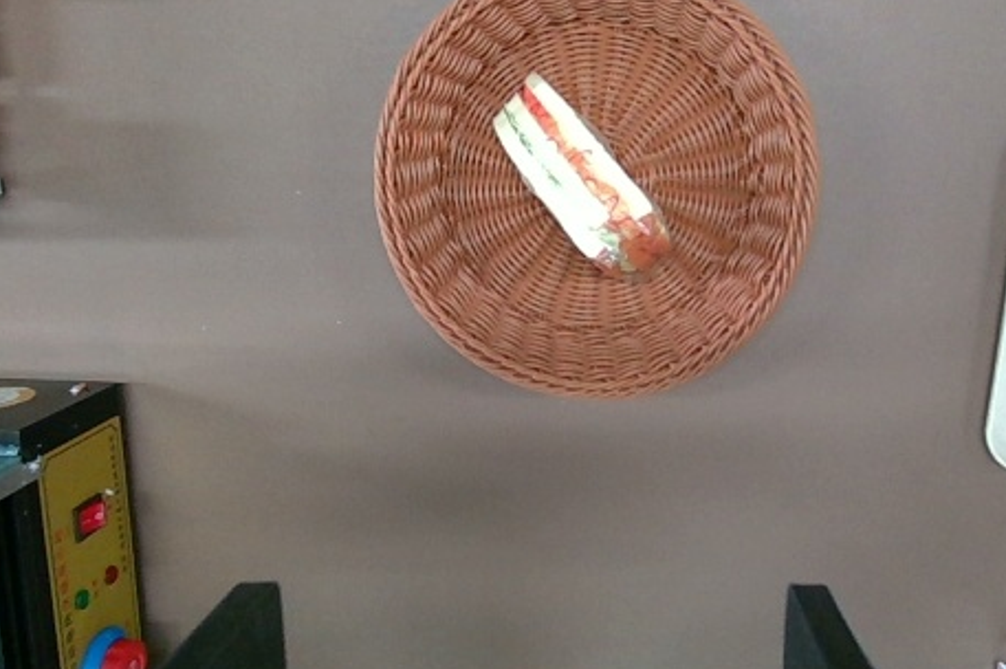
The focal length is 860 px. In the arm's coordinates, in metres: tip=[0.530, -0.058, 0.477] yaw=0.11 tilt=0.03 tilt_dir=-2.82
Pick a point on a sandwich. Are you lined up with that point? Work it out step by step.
Sandwich: at (580, 181)
Where the gripper would land: (604, 285)
Offset right in the image ≈ -0.011 m
Offset up in the image ≈ 0.075 m
Image right, in the arm's axes = (cos(yaw), sin(yaw)) = (cos(0.11), sin(0.11)) = (0.994, 0.110)
Image up, in the arm's axes = (-sin(yaw), cos(yaw)) = (-0.110, 0.994)
Move = offset right × image right + offset up × image up = -0.011 × (0.994, 0.110) + 0.075 × (-0.110, 0.994) = (-0.019, 0.073) m
New position = tip + move = (0.530, -0.058) + (-0.019, 0.073) = (0.511, 0.015) m
Length of the move = √((-0.019)² + 0.073²) = 0.075 m
Lined up (within 0.02 m)? 0.075 ≥ 0.02, so no
